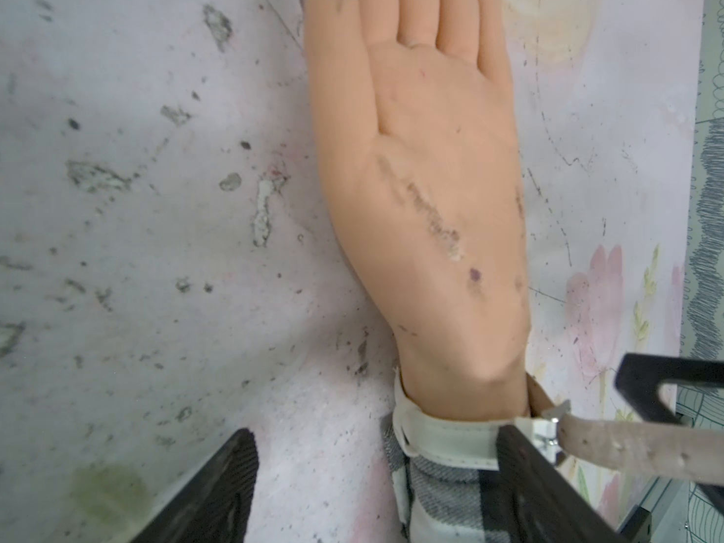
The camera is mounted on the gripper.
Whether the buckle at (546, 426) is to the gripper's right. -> yes
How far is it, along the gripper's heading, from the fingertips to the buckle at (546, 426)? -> 0.9 cm
